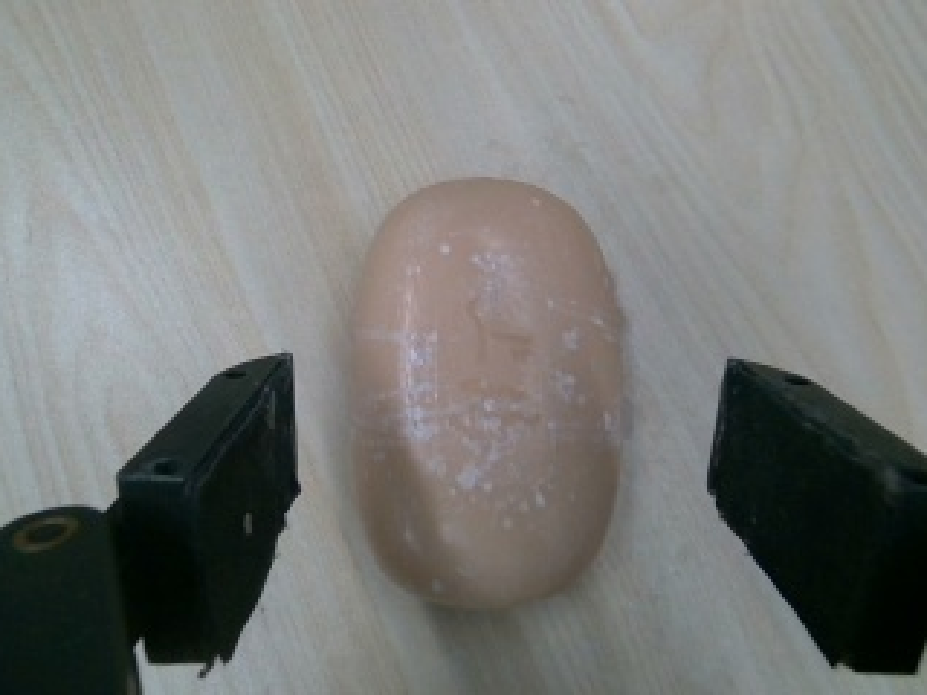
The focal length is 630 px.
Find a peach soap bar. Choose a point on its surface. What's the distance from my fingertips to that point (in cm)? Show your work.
Where the fingertips would meet: pixel (492, 383), depth ≈ 11.2 cm
Peach soap bar: pixel (488, 389), depth ≈ 12.4 cm
Ahead = object depth - fingertip depth = 12.4 - 11.2 = 1.2 cm
Right of the fingertips ≈ 0.0 cm
Down from the fingertips ≈ 0.2 cm
Distance = √(ahead² + right² + down²) = √(1.2² + 0.0² + 0.2²) = 1.2 cm
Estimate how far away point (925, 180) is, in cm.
16.6
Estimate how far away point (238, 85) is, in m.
0.162
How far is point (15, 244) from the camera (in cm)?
15.1
